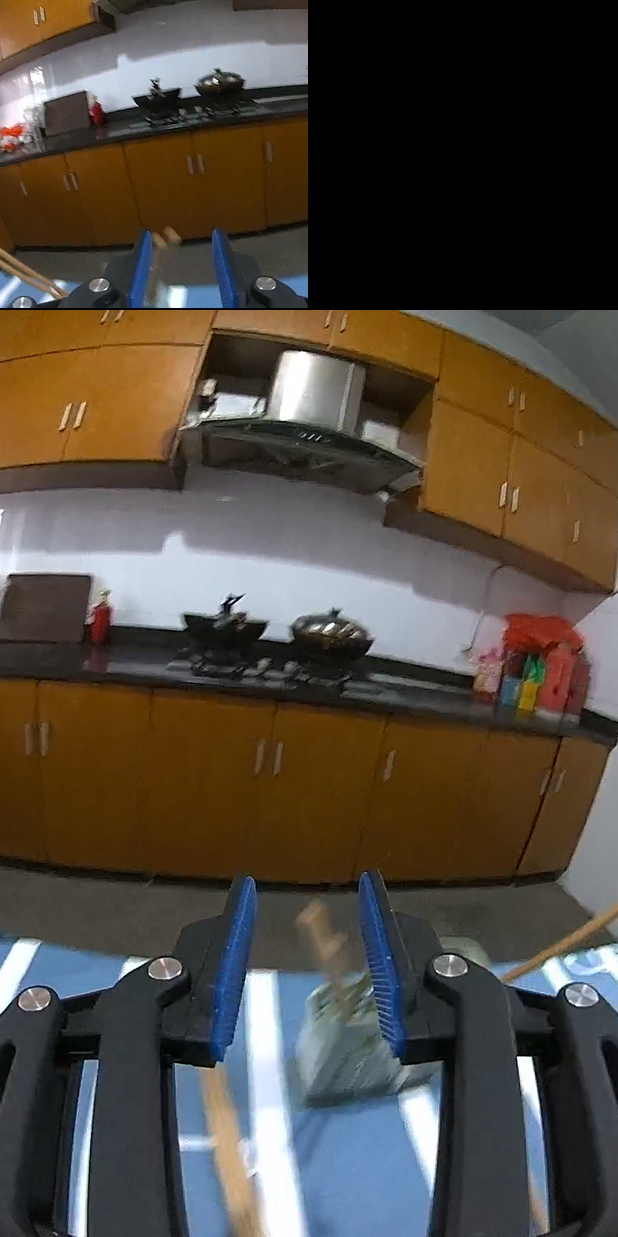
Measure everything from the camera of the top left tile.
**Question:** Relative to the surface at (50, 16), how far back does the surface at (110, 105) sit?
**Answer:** Seen from the camera, the surface at (110, 105) lies further off than the surface at (50, 16) by about 0.48 m.

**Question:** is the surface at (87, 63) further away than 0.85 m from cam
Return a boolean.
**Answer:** True

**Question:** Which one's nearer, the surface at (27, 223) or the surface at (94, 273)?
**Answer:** Depth-wise, of the surface at (27, 223) and the surface at (94, 273), the nearer is the surface at (94, 273).

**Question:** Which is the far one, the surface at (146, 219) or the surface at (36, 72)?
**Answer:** For the surface at (146, 219) versus the surface at (36, 72), the deeper object is the surface at (36, 72).

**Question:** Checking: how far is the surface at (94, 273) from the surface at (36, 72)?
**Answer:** The straight-line distance between the surface at (94, 273) and the surface at (36, 72) is 1.68 m.

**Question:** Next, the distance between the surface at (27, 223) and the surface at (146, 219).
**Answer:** The direct distance between the surface at (27, 223) and the surface at (146, 219) works out to 0.93 m.

